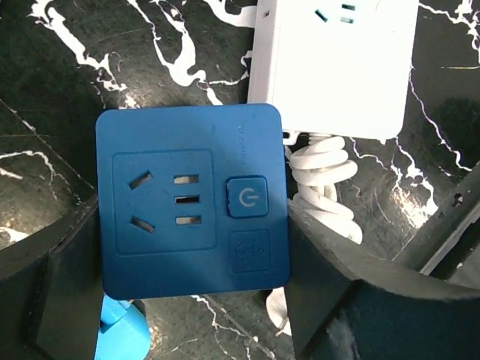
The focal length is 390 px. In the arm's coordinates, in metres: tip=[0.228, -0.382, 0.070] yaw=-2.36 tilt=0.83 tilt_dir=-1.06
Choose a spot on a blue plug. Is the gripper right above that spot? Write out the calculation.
Blue plug: at (192, 178)
Going straight down, the gripper lands at: (198, 207)
Offset right in the image: about -0.009 m
Offset up in the image: about 0.015 m
Image right, in the arm's axes = (cos(yaw), sin(yaw)) = (cos(-2.36), sin(-2.36)) = (-0.710, -0.704)
Image up, in the arm's axes = (-sin(yaw), cos(yaw)) = (0.704, -0.710)
Move = offset right * image right + offset up * image up = -0.009 * (-0.710, -0.704) + 0.015 * (0.704, -0.710) = (0.017, -0.004) m
Goal = tip + move = (0.228, -0.382) + (0.017, -0.004) = (0.245, -0.386) m
Length of the move = sqrt(0.017^2 + (-0.004)^2) = 0.017 m
Lined up (within 0.02 m)? 0.017 < 0.02, so yes
